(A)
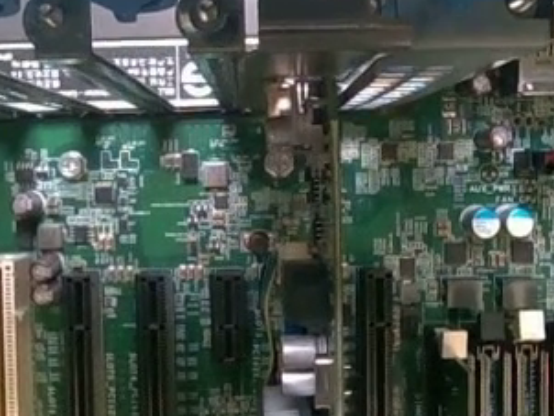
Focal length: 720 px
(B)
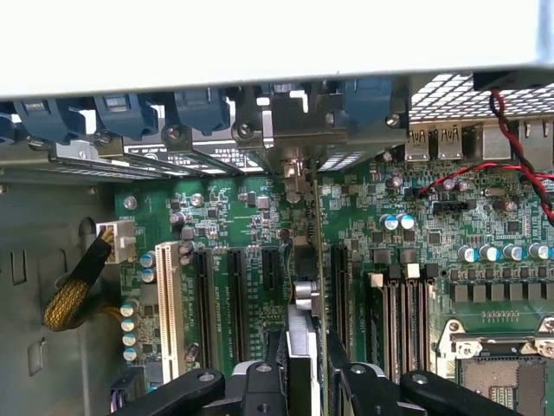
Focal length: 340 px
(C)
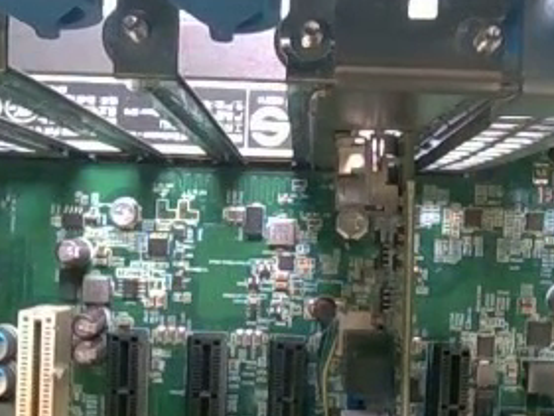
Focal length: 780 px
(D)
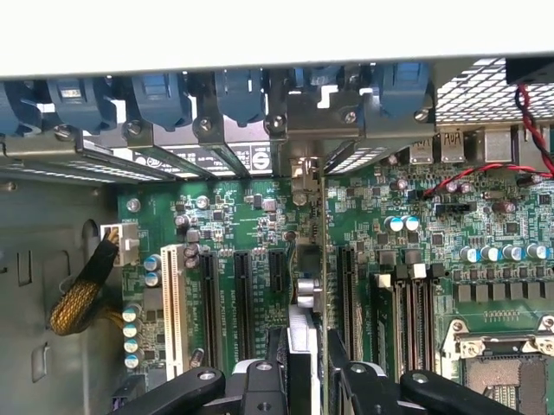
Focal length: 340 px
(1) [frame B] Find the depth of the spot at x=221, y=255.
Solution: Approx. 8 inches
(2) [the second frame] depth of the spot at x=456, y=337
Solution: Approx. 8 inches
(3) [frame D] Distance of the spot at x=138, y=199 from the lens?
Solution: Approx. 8 inches
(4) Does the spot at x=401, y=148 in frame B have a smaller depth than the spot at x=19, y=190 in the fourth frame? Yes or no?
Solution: No
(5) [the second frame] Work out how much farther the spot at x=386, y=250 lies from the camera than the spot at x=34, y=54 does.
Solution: Approx. 6 inches
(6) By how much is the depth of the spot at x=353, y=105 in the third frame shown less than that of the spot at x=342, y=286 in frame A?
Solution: 4 inches
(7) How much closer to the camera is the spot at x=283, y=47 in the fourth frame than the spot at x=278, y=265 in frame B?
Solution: 6 inches
